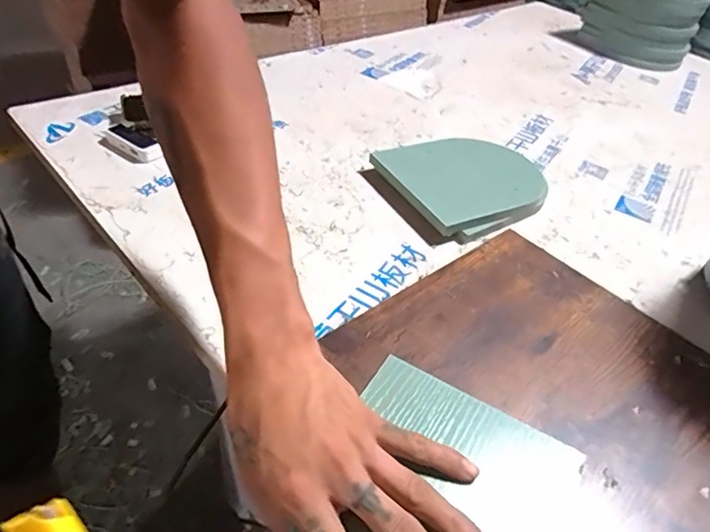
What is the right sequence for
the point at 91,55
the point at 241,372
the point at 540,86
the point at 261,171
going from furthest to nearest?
the point at 91,55
the point at 540,86
the point at 261,171
the point at 241,372

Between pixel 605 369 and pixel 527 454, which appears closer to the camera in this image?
pixel 527 454

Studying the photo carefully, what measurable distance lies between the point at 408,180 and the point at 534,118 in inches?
12.59

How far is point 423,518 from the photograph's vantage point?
289 mm

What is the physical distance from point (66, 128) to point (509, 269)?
522 millimetres

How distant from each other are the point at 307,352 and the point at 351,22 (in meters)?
1.247

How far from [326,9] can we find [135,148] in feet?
3.157

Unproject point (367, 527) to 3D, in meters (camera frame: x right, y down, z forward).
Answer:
(0.007, 0.141, 0.286)

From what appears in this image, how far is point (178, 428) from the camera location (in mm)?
1276

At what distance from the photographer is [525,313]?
0.467 meters

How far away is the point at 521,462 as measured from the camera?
350mm

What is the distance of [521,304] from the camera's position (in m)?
0.477

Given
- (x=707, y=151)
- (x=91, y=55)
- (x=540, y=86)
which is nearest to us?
(x=707, y=151)

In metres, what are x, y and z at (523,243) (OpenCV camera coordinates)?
(0.172, -0.023, 0.538)

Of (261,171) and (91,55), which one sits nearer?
(261,171)

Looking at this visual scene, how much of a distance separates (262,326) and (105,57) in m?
1.486

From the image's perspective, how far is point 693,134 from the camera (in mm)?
782

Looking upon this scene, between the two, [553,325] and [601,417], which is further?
[553,325]

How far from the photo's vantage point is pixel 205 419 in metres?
1.284

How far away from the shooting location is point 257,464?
0.294 m

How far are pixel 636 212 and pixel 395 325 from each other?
36.0 centimetres

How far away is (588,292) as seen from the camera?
49.4cm

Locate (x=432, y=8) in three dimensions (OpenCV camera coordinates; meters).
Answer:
(0.215, -0.712, 1.461)
